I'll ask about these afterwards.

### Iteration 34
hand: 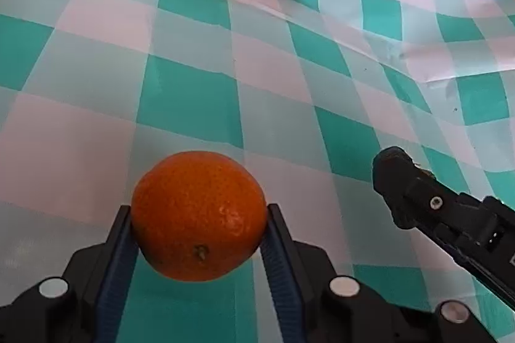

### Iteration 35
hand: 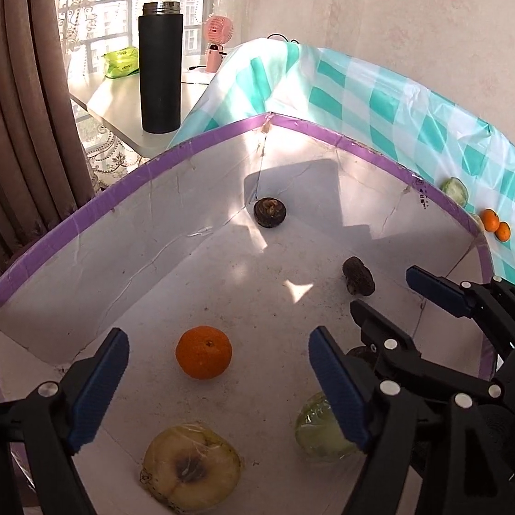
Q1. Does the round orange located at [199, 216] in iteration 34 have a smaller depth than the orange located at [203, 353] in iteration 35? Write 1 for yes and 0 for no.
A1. 1

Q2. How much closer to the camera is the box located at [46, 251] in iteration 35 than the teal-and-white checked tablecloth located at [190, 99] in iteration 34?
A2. 5.9 centimetres

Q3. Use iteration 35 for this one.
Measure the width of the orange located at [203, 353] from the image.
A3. approx. 4.2 centimetres

